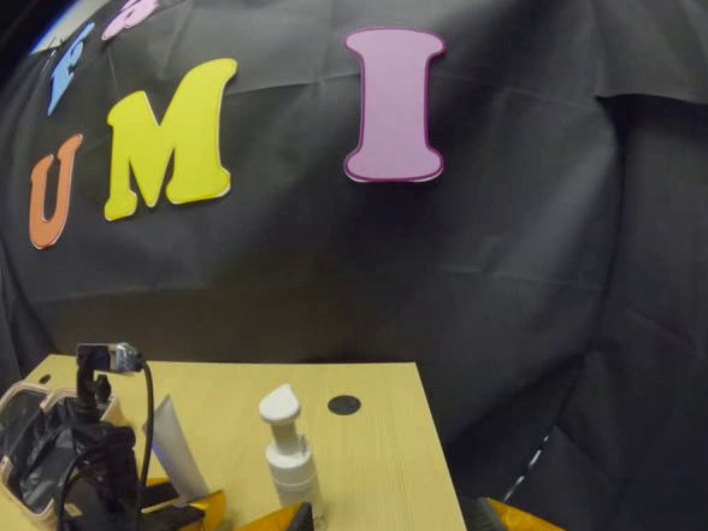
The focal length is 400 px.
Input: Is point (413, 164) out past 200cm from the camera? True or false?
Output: false
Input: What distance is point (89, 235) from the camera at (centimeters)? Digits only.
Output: 75.0
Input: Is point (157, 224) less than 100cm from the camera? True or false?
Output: true
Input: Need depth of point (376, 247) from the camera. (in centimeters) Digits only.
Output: 76.1
